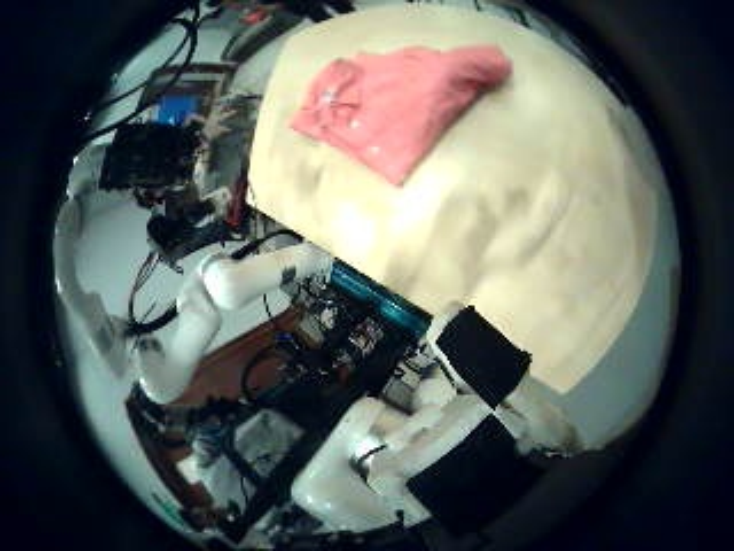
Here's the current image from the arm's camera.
Input: distance camera the surface at (427, 120)
Give it in centimetres.
Output: 19.3 centimetres
Input: distance camera the surface at (402, 164)
Give it in centimetres.
Output: 24.8 centimetres
Input: distance camera the surface at (425, 125)
Give it in centimetres.
Output: 19.8 centimetres
Input: What is the distance between the surface at (402, 164) and the surface at (427, 120), measured point to point? Give it in centimetres.
Output: 8.1 centimetres
